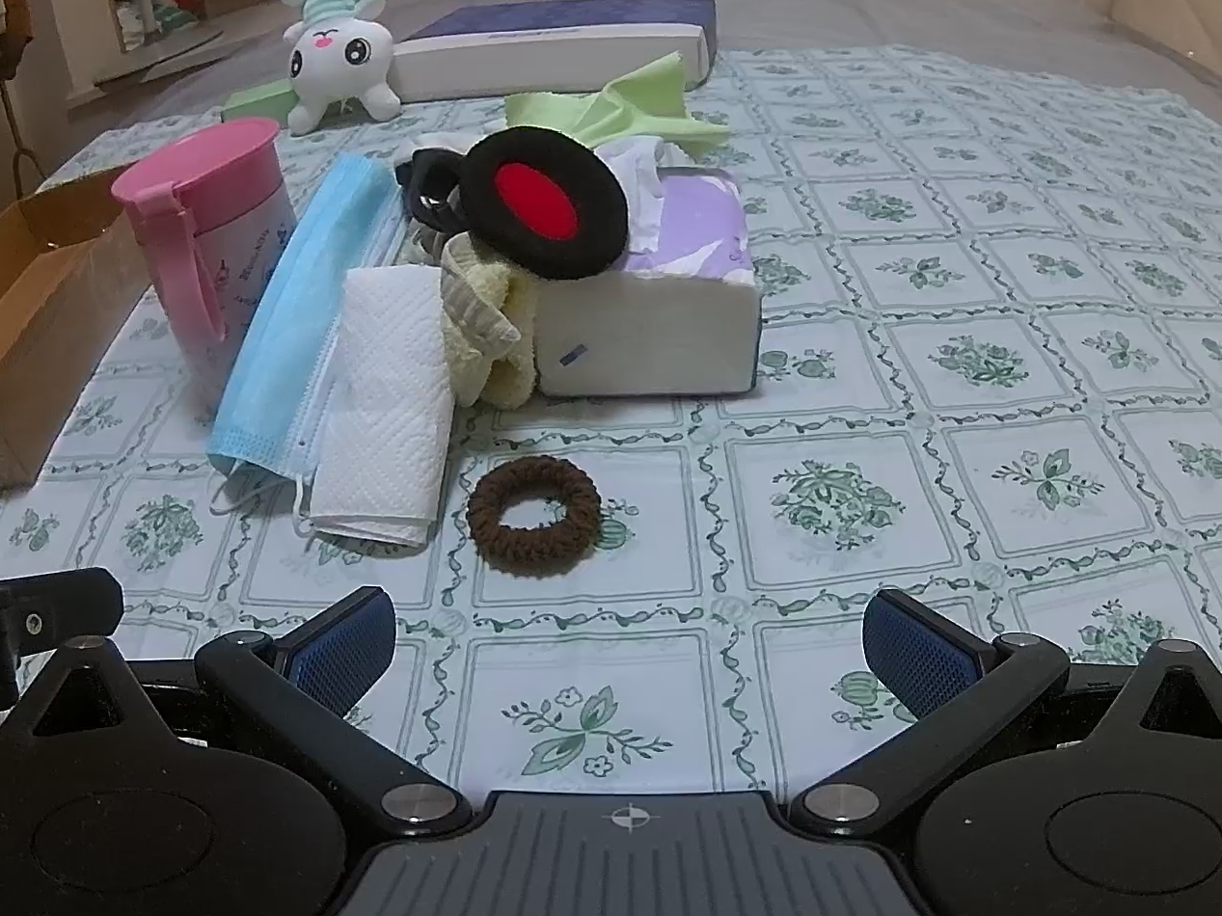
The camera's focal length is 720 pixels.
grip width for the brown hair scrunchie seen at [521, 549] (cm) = 5
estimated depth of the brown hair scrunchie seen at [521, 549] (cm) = 26
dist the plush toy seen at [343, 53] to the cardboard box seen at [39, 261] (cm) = 38
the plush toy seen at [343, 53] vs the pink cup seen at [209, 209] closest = pink cup
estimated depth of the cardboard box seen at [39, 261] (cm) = 51
